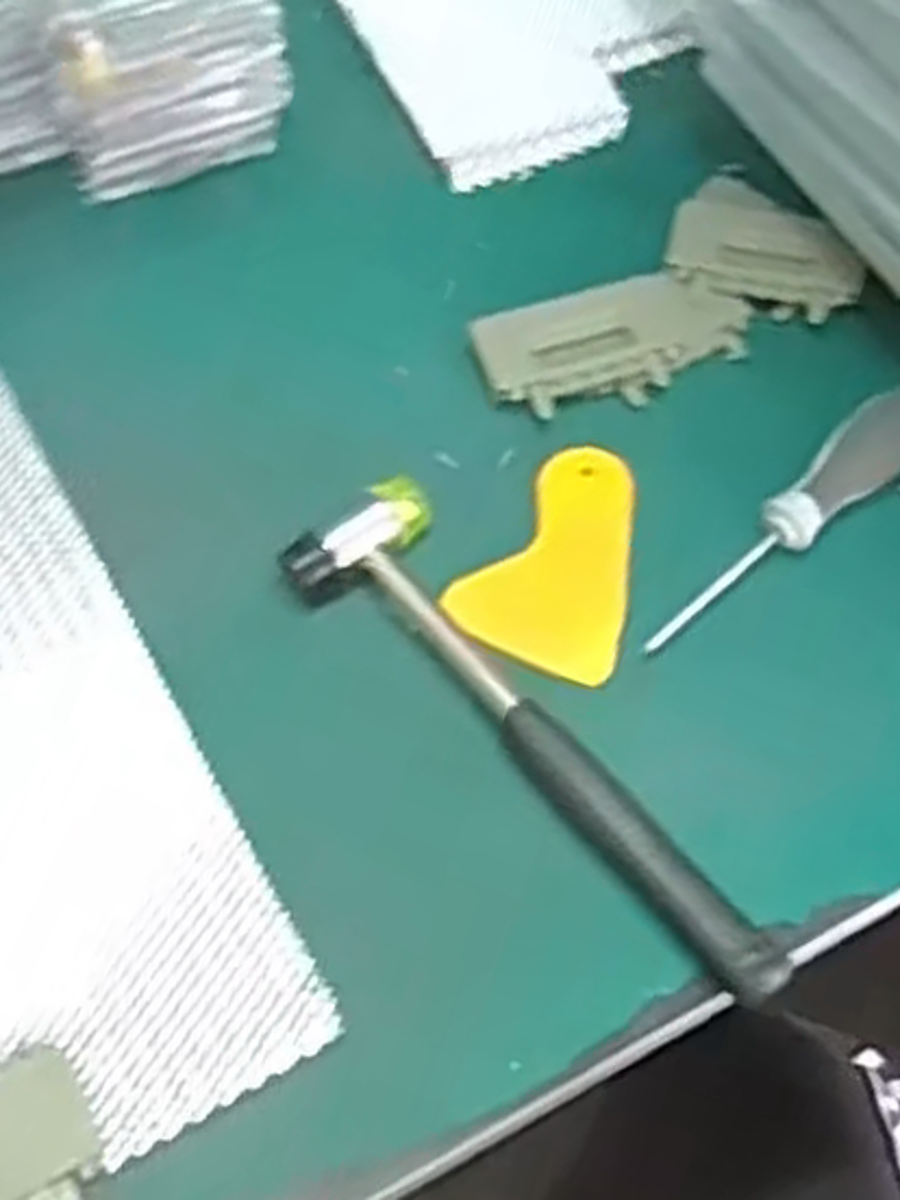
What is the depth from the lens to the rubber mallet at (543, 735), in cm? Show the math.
Edge pixels: (333, 522), (789, 978)
Actual size across the line of sight: about 23.4 cm
Size in pixels = sqrt((789 - 333)^2 + (978 - 522)^2) = 645 px
Focal length: about 1470 px
Depth = focal length * actual size / size in pixels = 1470 * 23.4 / 645 = 53.3 cm
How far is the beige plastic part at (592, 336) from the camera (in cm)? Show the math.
Edge pixels: (485, 381), (753, 311)
Actual size across the line of sight: about 11.9 cm
Size in pixels = sqrt((753 - 485)^2 + (381 - 311)^2) = 277 px
Depth = focal length * actual size / size in pixels = 1470 * 11.9 / 277 = 63.2 cm
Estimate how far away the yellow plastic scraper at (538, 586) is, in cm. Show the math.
Edge pixels: (582, 445), (582, 687)
Actual size across the line of sight: about 9.6 cm
Size in pixels = 687 - 445 = 242 px
Depth = focal length * actual size / size in pixels = 1470 * 9.6 / 242 = 58.3 cm
